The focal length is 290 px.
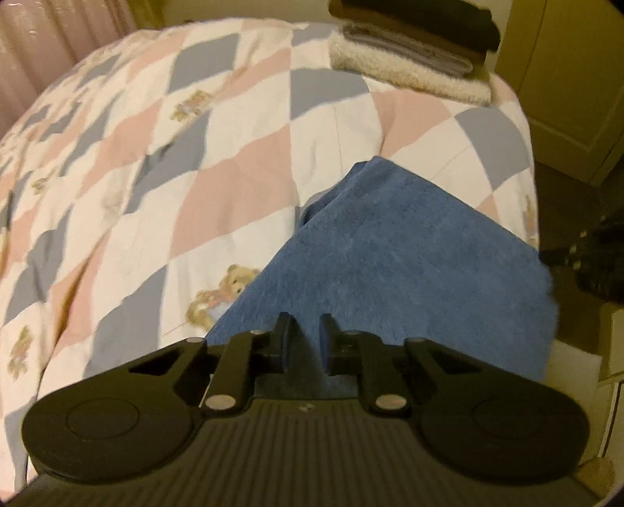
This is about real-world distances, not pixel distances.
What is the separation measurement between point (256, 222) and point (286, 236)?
0.109 ft

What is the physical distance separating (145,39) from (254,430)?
3.462 feet

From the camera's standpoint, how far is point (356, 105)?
0.361 metres

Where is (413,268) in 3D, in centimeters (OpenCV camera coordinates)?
(7.2, 1.4, 18.7)

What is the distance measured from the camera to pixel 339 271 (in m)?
0.183

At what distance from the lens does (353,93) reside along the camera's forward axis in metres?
0.378

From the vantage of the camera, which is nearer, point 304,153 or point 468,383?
point 468,383

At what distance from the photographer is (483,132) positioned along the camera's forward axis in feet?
0.995

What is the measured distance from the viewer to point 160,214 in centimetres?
28.7

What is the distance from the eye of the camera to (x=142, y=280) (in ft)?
0.813

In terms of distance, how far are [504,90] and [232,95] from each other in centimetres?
49.4

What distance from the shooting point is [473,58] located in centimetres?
29.8

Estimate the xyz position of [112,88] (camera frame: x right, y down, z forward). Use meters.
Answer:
(-0.412, -0.339, 0.446)

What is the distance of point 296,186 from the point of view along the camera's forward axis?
0.313m

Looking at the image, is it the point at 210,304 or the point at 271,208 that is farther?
the point at 271,208

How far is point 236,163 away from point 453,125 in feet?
0.920

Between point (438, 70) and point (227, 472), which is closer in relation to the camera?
point (227, 472)

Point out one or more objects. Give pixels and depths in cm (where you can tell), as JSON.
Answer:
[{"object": "cupboard door", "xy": [566, 78]}, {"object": "blue fleecy garment", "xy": [394, 250], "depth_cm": 19.3}]
